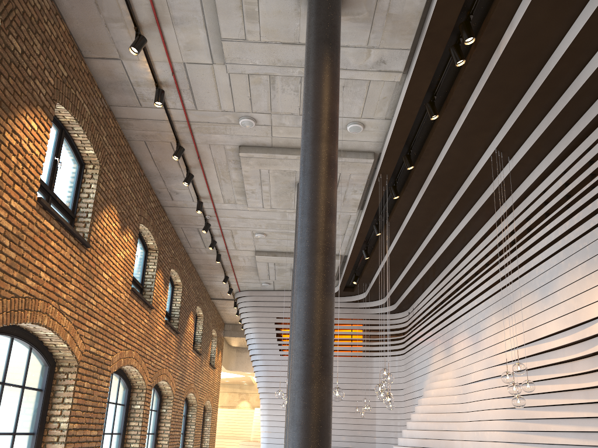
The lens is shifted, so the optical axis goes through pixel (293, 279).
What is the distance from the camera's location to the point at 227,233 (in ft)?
42.3

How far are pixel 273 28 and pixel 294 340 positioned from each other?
12.7 ft

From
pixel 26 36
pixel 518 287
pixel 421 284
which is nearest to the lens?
pixel 26 36

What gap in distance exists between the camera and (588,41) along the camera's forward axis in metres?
5.53

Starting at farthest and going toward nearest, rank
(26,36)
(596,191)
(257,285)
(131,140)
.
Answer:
(257,285) > (131,140) > (596,191) > (26,36)

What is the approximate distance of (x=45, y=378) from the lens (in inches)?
278

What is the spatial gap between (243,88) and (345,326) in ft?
36.2

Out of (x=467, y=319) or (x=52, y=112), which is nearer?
(x=52, y=112)

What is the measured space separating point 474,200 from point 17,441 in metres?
8.06

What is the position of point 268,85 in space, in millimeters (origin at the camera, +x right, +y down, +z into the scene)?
(-351, -2765, 7323)

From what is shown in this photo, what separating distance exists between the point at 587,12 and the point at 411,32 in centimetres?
181

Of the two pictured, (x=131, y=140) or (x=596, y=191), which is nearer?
(x=596, y=191)

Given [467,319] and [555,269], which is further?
[467,319]

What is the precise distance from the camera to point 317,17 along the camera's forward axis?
17.8 feet

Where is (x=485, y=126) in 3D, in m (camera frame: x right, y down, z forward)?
(2.76, -2.20, 7.39)

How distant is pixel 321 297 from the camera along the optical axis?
4.53 metres

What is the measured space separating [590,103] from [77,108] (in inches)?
256

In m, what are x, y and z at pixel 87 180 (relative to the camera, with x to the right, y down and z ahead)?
(-3.06, -1.48, 7.68)

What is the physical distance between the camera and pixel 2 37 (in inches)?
200

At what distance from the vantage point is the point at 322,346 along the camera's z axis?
442 cm

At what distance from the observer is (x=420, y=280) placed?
529 inches

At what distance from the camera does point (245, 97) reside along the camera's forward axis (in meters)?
7.62

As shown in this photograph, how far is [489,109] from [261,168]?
13.1 feet
